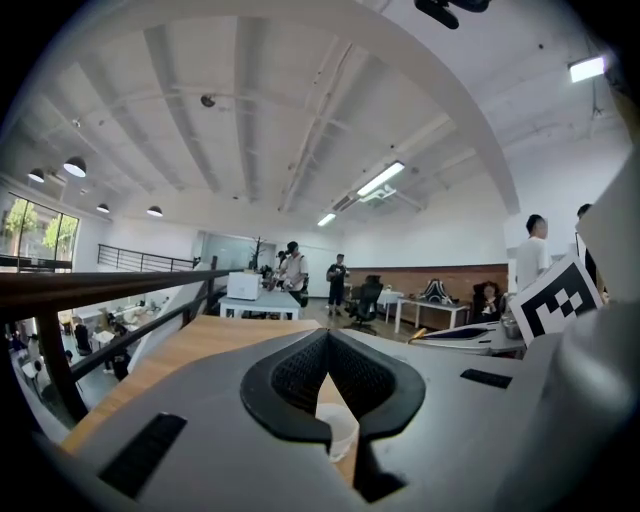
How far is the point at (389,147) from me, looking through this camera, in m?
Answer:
2.22 metres
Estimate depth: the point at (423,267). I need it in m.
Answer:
2.95 metres
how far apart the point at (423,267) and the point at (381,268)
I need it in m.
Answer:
1.31 metres
